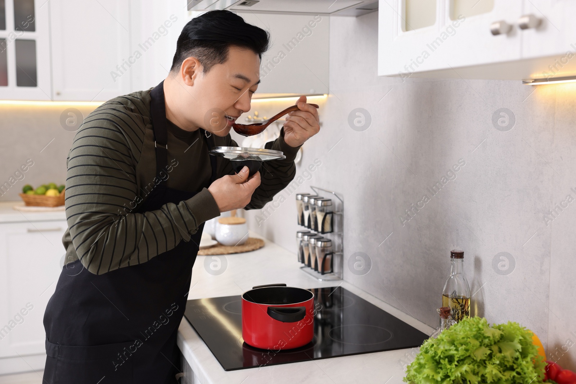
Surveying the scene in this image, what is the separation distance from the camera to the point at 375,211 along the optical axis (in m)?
1.58

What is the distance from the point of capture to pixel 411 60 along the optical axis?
0.80 metres

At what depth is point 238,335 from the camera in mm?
1242

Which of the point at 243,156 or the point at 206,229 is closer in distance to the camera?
the point at 243,156

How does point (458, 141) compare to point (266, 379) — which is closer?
point (266, 379)

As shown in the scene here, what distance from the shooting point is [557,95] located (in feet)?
2.99

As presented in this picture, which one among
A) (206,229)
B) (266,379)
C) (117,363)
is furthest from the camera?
(206,229)

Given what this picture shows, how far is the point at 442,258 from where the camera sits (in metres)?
1.26

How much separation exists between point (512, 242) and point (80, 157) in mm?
900

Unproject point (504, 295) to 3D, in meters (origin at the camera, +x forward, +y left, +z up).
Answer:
(1.07, -0.46, -0.22)

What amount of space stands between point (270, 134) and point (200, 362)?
1.44 metres

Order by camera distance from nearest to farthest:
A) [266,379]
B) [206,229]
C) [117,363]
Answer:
[266,379] < [117,363] < [206,229]

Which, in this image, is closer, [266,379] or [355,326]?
[266,379]

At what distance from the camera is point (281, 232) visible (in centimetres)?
237

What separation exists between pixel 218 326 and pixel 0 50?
7.29ft

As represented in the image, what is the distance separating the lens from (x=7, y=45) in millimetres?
2699

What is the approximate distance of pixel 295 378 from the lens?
3.30 feet

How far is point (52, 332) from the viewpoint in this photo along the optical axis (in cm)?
121

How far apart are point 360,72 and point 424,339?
33.4 inches

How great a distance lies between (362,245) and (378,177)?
0.25m

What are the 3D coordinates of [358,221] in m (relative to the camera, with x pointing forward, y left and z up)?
(1.69, -0.23, -0.10)

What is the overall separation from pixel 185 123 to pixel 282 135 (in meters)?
0.33

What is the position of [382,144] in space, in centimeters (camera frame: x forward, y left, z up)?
(152, -28, 14)
